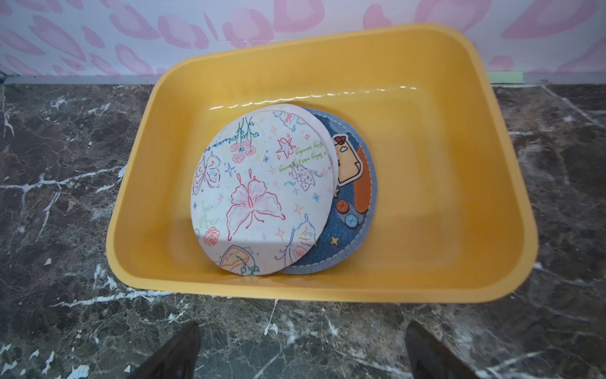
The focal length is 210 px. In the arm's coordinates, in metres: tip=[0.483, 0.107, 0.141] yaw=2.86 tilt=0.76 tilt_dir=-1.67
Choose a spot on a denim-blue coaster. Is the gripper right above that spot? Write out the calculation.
Denim-blue coaster: at (355, 209)
Going straight down, the gripper lands at: (322, 290)
Gap right in the image: about 0.032 m
Gap up in the image: about 0.067 m
Image right, in the arm's axes = (cos(yaw), sin(yaw)) = (cos(2.86), sin(2.86)) = (-0.961, 0.278)
Image up, in the arm's axes = (-sin(yaw), cos(yaw)) = (-0.278, -0.961)
Move = gap right * image right + gap up * image up = 0.032 * (-0.961, 0.278) + 0.067 * (-0.278, -0.961) = (-0.049, -0.055) m
New position = tip + move = (0.483, 0.107) + (-0.049, -0.055) = (0.434, 0.052) m
Length of the move = sqrt((-0.049)^2 + (-0.055)^2) = 0.074 m
Lined up (within 0.02 m)? 0.074 >= 0.02, so no
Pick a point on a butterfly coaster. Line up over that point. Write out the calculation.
Butterfly coaster: at (258, 190)
Going straight down, the gripper lands at: (322, 290)
Gap right in the image: about -0.075 m
Gap up in the image: about 0.090 m
Image right, in the arm's axes = (cos(yaw), sin(yaw)) = (cos(2.86), sin(2.86)) = (-0.961, 0.278)
Image up, in the arm's axes = (-sin(yaw), cos(yaw)) = (-0.278, -0.961)
Move = gap right * image right + gap up * image up = -0.075 * (-0.961, 0.278) + 0.090 * (-0.278, -0.961) = (0.047, -0.107) m
New position = tip + move = (0.483, 0.107) + (0.047, -0.107) = (0.530, 0.000) m
Length of the move = sqrt(0.047^2 + (-0.107)^2) = 0.117 m
Lined up to begin with (within 0.02 m)? 0.117 >= 0.02, so no
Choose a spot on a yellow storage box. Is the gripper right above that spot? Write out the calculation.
Yellow storage box: at (484, 157)
Going straight down, the gripper lands at: (322, 290)
Gap right in the image: about 0.141 m
Gap up in the image: about 0.101 m
Image right, in the arm's axes = (cos(yaw), sin(yaw)) = (cos(2.86), sin(2.86)) = (-0.961, 0.278)
Image up, in the arm's axes = (-sin(yaw), cos(yaw)) = (-0.278, -0.961)
Move = gap right * image right + gap up * image up = 0.141 * (-0.961, 0.278) + 0.101 * (-0.278, -0.961) = (-0.164, -0.058) m
New position = tip + move = (0.483, 0.107) + (-0.164, -0.058) = (0.319, 0.049) m
Length of the move = sqrt((-0.164)^2 + (-0.058)^2) = 0.174 m
Lined up (within 0.02 m)? 0.174 >= 0.02, so no
